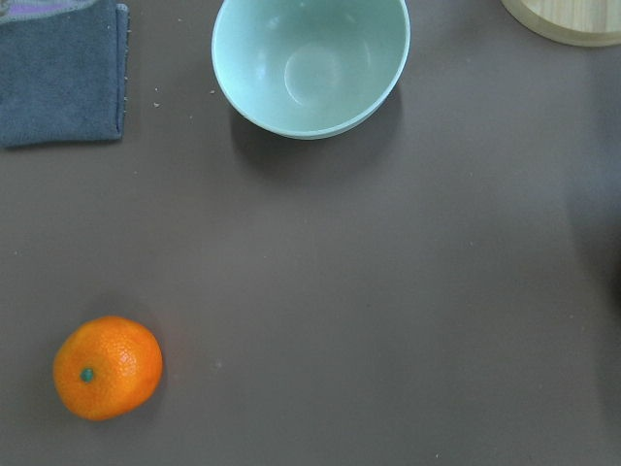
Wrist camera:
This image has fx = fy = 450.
The camera's distance to the surface at (389,46) comes out to 31.3 cm.
The distance between the lens and the surface at (66,433) is 36.1 cm.
The straight-line distance between the surface at (542,239) and the surface at (389,46) is 17.5 cm.
Looking at the surface at (144,149) and the surface at (583,211), the camera sits closer to the surface at (583,211).
The depth of the surface at (542,239) is 32.2 cm.
The surface at (516,446) is at a depth of 31.1 cm.
